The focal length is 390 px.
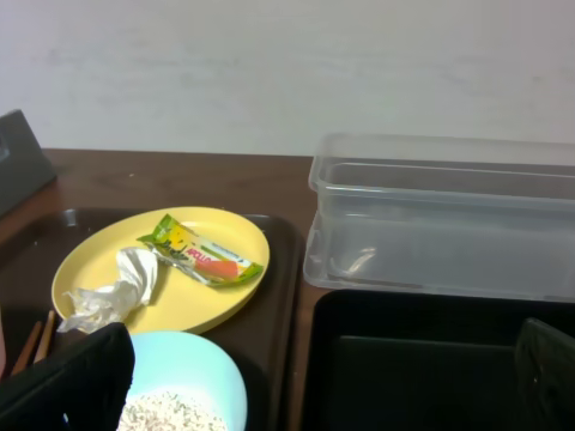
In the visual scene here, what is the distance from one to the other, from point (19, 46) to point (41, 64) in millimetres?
34

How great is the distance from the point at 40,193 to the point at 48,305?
0.244 m

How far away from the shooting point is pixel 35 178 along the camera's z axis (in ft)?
1.760

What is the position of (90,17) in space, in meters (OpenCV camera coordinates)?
(-0.273, -0.276, 0.556)

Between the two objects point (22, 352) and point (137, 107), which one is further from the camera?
point (137, 107)

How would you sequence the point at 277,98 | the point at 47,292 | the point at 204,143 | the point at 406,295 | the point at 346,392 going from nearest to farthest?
the point at 346,392 → the point at 406,295 → the point at 47,292 → the point at 277,98 → the point at 204,143

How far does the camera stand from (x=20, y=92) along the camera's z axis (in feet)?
2.046

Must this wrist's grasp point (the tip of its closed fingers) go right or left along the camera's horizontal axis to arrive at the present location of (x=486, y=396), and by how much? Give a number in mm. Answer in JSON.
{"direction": "right", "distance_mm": 128}

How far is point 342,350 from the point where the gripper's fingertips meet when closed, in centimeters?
21.2

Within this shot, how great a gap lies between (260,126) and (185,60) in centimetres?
14.1

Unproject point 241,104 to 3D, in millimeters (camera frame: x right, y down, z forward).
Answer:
(-68, -167, 591)

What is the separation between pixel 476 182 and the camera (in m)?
0.405

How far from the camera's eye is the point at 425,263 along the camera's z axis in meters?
0.338

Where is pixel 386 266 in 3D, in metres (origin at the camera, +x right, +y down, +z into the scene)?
(0.090, 0.046, 0.348)

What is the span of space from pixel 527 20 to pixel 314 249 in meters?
0.422

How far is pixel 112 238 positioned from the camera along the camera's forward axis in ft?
1.321

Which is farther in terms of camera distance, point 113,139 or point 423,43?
point 113,139

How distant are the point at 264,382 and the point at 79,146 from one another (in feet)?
1.816

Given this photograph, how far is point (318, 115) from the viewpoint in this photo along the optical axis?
58.6cm

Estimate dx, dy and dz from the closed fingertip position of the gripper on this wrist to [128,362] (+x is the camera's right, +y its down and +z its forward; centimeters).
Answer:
(-4.6, 0.2, 0.4)

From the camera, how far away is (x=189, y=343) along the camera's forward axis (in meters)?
0.251

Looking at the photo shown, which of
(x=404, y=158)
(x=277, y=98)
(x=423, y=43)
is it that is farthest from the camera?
(x=277, y=98)

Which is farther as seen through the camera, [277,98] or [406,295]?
[277,98]

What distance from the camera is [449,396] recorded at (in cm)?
25.4

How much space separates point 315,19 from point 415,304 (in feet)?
1.349

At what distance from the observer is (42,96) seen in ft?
2.040

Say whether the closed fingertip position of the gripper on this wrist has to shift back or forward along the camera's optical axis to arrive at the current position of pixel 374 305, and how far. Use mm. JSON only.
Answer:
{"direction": "forward", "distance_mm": 195}
